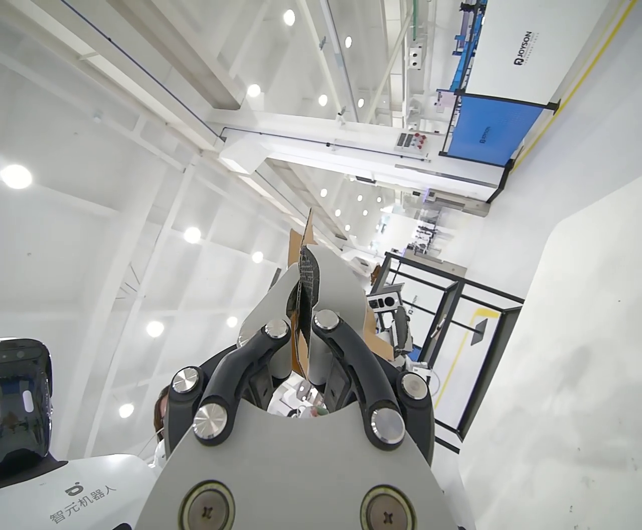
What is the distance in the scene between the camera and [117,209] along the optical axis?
8.663ft

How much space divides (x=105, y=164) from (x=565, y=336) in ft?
11.19

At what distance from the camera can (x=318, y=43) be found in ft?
12.01

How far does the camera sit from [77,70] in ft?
6.62

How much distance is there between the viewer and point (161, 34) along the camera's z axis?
2.25 meters

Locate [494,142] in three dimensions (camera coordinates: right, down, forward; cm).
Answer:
(260.2, -156.0, 316.0)

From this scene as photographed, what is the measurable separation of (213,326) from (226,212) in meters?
1.98

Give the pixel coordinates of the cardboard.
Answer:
(295,247)

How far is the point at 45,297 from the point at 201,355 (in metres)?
2.39

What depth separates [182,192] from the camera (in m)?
3.14

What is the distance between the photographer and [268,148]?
3384mm

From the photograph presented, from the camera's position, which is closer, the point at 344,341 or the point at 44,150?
the point at 344,341

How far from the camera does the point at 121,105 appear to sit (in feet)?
7.85

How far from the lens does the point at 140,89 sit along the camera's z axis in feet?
7.18

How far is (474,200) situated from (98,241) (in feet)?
17.23

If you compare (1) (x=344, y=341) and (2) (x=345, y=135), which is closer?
(1) (x=344, y=341)

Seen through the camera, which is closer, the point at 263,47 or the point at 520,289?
the point at 520,289

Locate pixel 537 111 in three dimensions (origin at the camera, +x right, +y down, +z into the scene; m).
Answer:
(2.679, -1.659, 2.530)
